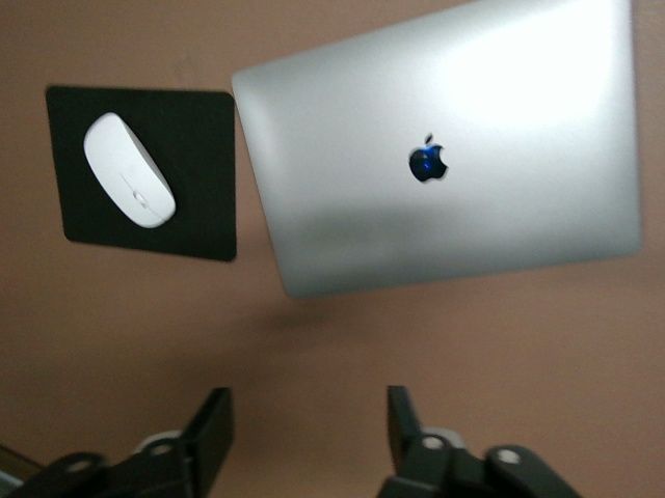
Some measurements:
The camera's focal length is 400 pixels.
Is the gap between the fingertips and the silver-grey laptop seen at (447, 156) smaller than 0.1 meters? Yes or no? -> No
